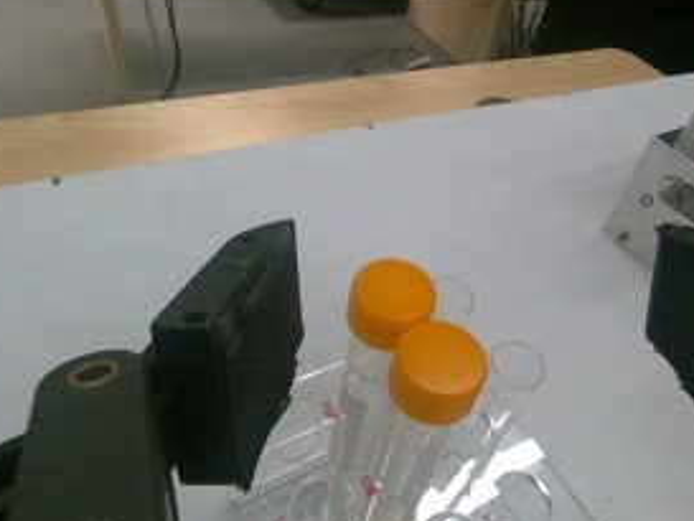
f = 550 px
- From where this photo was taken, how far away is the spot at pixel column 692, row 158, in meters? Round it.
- 0.28 meters
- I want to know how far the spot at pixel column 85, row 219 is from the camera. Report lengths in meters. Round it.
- 0.31 meters
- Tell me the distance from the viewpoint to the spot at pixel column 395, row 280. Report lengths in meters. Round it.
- 0.13 meters
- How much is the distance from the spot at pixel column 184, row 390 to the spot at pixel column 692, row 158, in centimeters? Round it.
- 30 centimeters
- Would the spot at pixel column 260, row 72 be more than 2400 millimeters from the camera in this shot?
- no
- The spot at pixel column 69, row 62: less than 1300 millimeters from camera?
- no
